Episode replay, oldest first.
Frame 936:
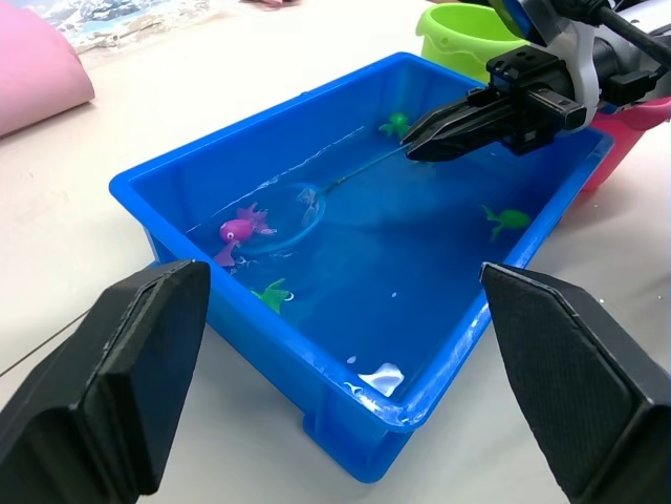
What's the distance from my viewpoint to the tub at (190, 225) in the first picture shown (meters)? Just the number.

0.27

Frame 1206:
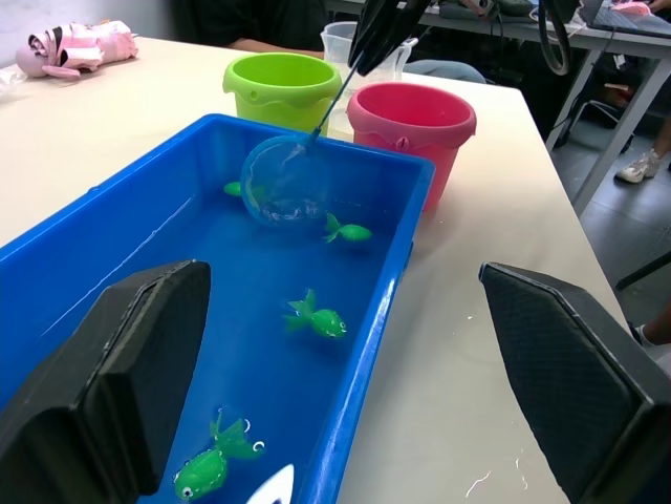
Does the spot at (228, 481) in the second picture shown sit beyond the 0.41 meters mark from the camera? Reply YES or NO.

NO

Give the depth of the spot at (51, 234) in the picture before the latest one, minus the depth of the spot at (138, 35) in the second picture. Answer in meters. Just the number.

-0.57

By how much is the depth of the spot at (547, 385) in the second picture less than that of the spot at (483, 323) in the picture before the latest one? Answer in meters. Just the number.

0.10

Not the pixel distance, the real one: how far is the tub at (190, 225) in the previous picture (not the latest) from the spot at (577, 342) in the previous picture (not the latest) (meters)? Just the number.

0.24

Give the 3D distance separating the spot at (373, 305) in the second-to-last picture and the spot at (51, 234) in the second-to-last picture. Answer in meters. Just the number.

0.24

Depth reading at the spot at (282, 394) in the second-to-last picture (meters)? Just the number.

0.22

